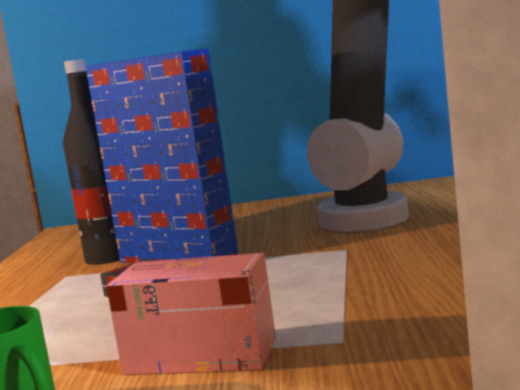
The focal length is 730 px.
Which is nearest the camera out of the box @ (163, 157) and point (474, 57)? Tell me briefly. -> Point (474, 57), I think.
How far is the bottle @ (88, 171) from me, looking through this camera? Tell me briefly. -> 1057 millimeters or so.
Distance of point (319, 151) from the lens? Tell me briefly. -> Roughly 1071 millimeters from the viewpoint.
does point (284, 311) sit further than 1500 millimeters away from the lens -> no
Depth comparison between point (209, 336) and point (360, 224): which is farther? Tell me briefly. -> Point (360, 224) is deeper.
